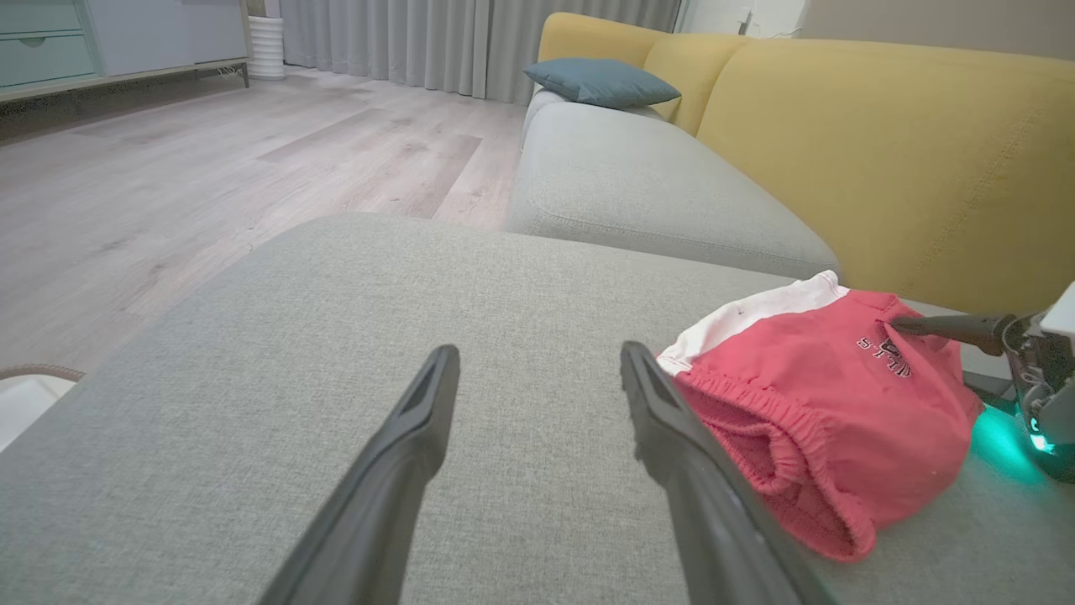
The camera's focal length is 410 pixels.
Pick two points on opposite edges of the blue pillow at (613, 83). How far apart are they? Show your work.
True span ≈ 65.3 cm
Edges: (526, 69), (680, 95)
Span in pixels = √((680 − 526)² + (95 − 69)²) = 156 px
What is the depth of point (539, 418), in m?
0.234
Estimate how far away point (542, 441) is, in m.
0.222
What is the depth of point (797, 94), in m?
0.942
